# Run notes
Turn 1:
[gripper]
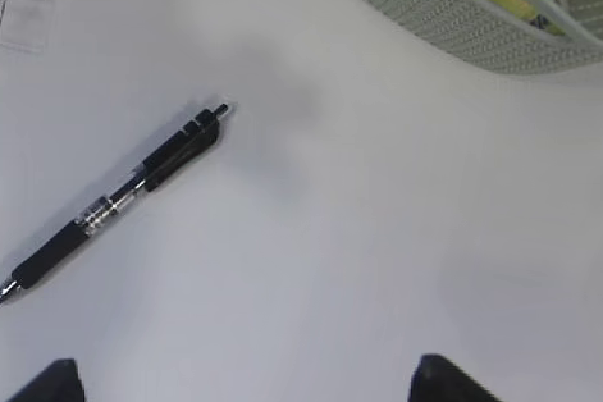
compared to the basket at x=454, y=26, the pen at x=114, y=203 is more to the left in this shot.
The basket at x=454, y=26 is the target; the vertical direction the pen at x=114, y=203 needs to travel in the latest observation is up.
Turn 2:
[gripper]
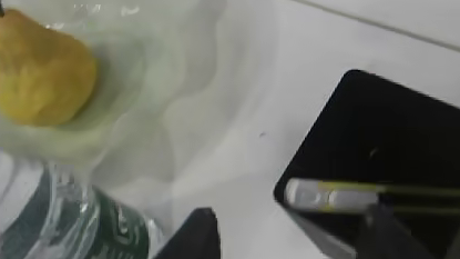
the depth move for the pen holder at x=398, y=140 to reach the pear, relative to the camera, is farther
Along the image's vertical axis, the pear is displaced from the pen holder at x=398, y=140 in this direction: up.
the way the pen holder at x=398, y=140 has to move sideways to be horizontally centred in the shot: left.
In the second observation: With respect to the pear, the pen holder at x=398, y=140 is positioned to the right in the frame.
